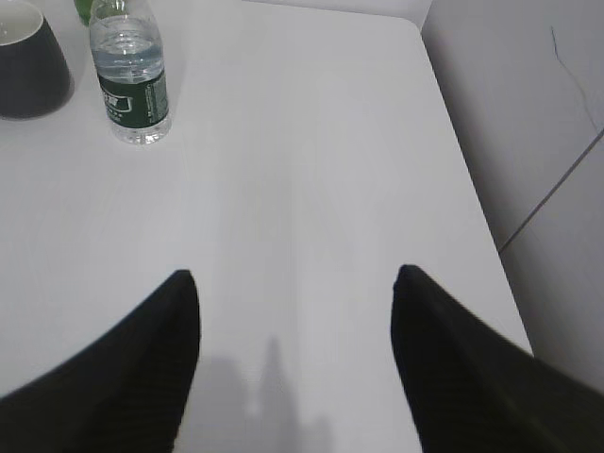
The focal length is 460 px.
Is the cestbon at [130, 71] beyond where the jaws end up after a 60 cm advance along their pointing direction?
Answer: no
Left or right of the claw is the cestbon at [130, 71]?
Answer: left
